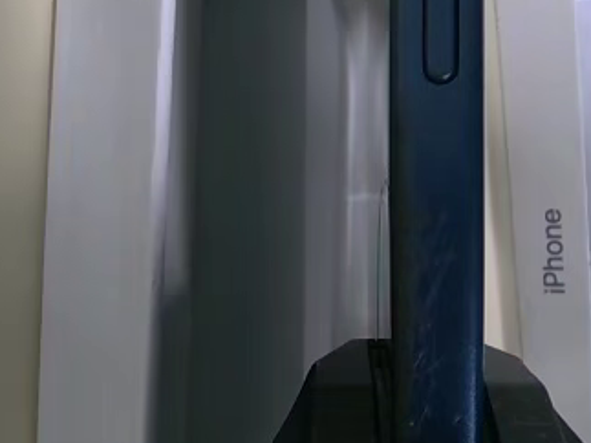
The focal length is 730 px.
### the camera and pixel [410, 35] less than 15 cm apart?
Yes.

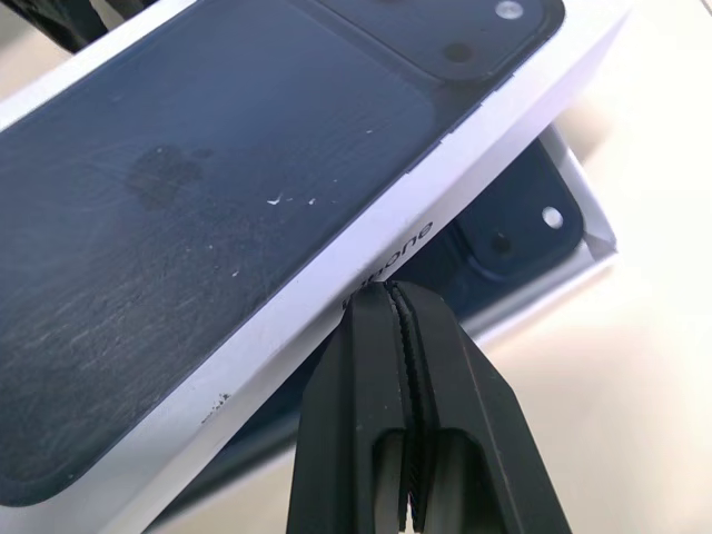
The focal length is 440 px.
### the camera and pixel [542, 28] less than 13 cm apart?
Yes.

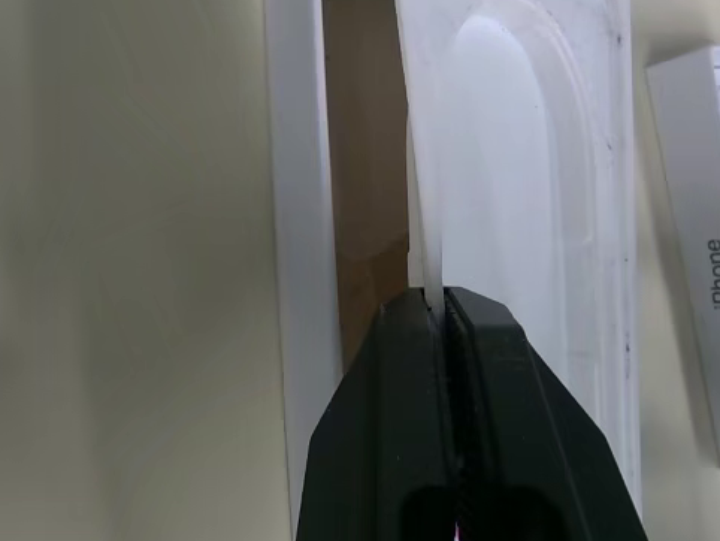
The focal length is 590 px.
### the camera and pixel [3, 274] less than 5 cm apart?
No.

